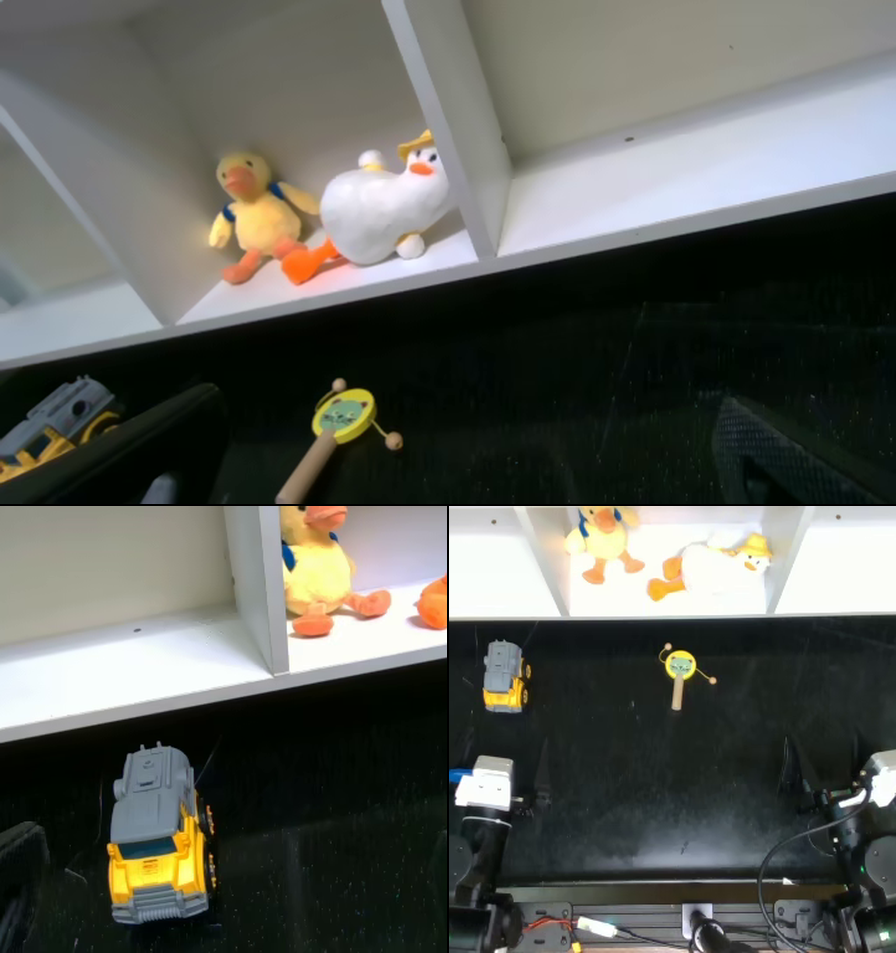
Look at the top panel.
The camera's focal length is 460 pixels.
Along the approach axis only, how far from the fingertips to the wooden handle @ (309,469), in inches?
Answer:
about 5.2 inches
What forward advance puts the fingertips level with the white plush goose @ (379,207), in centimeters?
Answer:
about 24.6 centimeters
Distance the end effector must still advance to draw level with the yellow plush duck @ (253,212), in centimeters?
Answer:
about 34.9 centimeters
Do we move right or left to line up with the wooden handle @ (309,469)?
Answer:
left
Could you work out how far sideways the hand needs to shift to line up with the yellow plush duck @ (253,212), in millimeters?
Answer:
left by 201 millimeters
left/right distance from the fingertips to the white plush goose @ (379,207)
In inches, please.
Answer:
left by 2.2 inches
